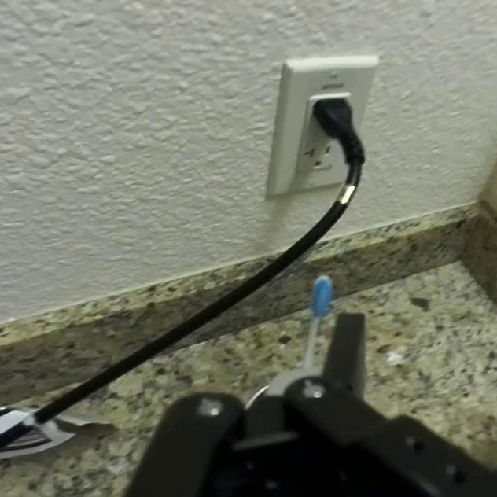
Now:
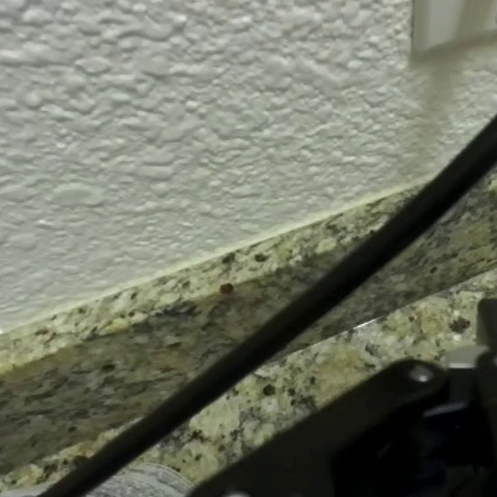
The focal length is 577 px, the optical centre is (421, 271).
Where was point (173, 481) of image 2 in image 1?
[100, 420]
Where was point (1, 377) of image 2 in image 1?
[14, 345]
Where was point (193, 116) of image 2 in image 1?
[153, 217]
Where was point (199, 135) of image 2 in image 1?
[153, 225]
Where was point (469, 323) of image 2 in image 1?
[290, 338]
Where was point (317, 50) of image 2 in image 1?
[219, 192]
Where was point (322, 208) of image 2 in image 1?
[208, 264]
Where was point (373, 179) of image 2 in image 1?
[239, 251]
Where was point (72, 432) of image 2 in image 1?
[32, 388]
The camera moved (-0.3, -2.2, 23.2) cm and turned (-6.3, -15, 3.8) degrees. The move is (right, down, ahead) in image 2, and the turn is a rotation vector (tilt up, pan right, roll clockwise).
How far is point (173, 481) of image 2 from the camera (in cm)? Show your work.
Match in image 1: (100, 420)
Lens distortion: small
Corrected for the turn = (100, 420) rotated by (6.3, 15, -3.8) degrees = (288, 356)
Shift in y = 356 − 481 = -125 px
Pixels from centre = 356 − 271 = 85 px
Depth = (focal length × move down − pixels from centre × move ahead) / shift = (577 × (-2.2) − 85 × 23.2) / (-125) = (-1269.4 − 1972) / (-125) = -3241.4 / (-125) = 25.9 cm
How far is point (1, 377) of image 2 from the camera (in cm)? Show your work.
Match in image 1: (14, 345)
Lens distortion: small
Corrected for the turn = (14, 345) rotated by (6.3, 15, -3.8) degrees = (214, 294)
Shift in x = 214 − 1 = 213 px
Pixels from centre = 214 − 421 = -207 px
Depth = (focal length × move right − pixels from centre × move ahead) / shift = (577 × (-0.3) − (-207) × 23.2) / 213 = (-173.1 − (-4802.4)) / 213 = 4629.3 / 213 = 21.7 cm
